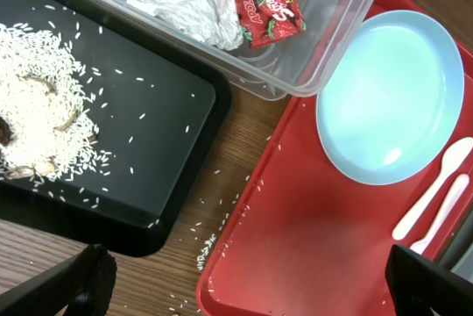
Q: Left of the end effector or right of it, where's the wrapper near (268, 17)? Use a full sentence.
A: The lateral correction needed for the wrapper near (268, 17) is to the right.
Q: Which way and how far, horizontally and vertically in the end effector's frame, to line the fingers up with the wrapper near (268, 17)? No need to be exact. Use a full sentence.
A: To line the gripper up with the wrapper near (268, 17) in its own frame, it should move 1 cm right and 7 cm up.
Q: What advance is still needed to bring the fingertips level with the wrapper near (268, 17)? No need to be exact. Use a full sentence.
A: In the pointing direction, the distance still to close between the jaws and the wrapper near (268, 17) is 18 cm.
